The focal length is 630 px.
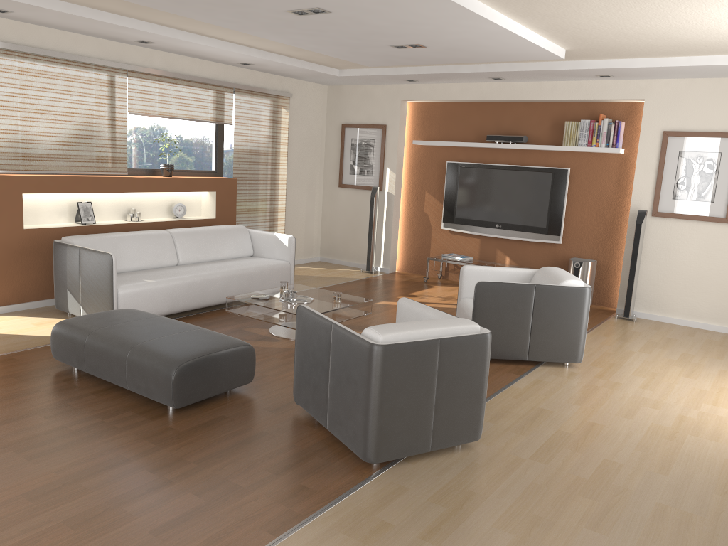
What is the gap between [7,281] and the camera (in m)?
5.57

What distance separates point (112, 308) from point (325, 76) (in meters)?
4.22

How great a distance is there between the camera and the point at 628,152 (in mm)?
6986

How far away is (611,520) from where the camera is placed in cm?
282

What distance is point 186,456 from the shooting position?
317 centimetres

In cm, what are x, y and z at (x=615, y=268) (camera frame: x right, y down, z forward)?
(287, -5, 720)

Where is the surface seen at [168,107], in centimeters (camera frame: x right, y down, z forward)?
(-210, -177, 677)

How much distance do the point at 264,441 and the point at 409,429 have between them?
2.63ft

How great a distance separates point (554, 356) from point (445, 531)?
256cm

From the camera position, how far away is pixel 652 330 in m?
6.34

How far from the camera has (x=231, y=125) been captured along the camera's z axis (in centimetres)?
788

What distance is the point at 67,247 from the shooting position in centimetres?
539

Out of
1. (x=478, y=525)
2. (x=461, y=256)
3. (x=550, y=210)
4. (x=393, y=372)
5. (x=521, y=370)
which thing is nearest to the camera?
(x=478, y=525)

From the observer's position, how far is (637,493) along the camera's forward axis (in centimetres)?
307

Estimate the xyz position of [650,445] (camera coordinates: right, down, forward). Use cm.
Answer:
(165, 99, 363)

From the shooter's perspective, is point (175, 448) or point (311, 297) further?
point (311, 297)

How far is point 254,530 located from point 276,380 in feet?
5.75

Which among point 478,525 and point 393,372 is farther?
point 393,372

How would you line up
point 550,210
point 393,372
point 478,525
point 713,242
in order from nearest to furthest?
point 478,525 → point 393,372 → point 713,242 → point 550,210

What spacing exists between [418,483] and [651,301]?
187 inches

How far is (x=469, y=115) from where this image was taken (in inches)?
315

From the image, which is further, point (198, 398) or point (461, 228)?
point (461, 228)

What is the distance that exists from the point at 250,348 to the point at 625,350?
11.2 feet
